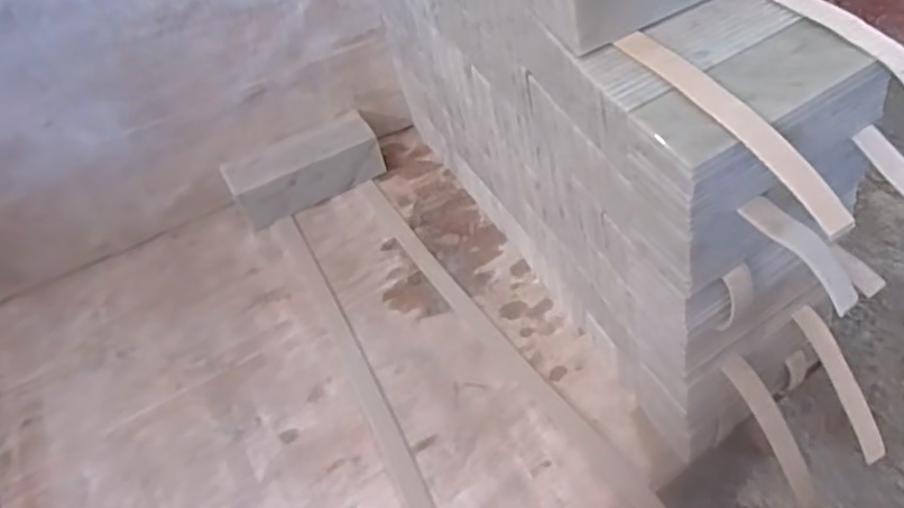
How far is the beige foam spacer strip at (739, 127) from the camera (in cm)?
72.7
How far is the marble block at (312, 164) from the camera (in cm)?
148.6
